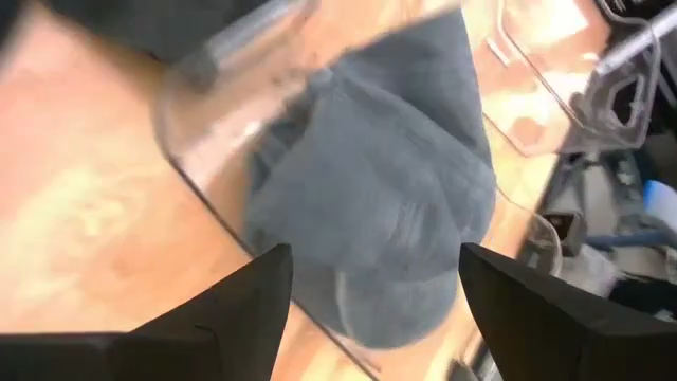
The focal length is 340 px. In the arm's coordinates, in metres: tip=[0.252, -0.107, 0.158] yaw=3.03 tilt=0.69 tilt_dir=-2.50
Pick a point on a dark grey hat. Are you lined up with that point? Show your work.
Dark grey hat: pixel (374, 179)
Spot straight below the gripper: (235, 240)
Gap right in the picture: about 0.043 m
Gap up in the picture: about 0.035 m
Picture right, in the arm's axes = (cos(yaw), sin(yaw)) = (cos(3.03), sin(3.03)) = (-0.994, 0.111)
Picture up, in the arm's axes = (-sin(yaw), cos(yaw)) = (-0.111, -0.994)
Move = gap right * picture right + gap up * picture up = 0.043 * (-0.994, 0.111) + 0.035 * (-0.111, -0.994) = (-0.047, -0.030) m
Target = tip + move = (0.252, -0.107) + (-0.047, -0.030) = (0.205, -0.137) m
Length of the move = sqrt((-0.047)^2 + (-0.030)^2) = 0.056 m
Lined up (within 0.02 m)? 0.056 >= 0.02, so no
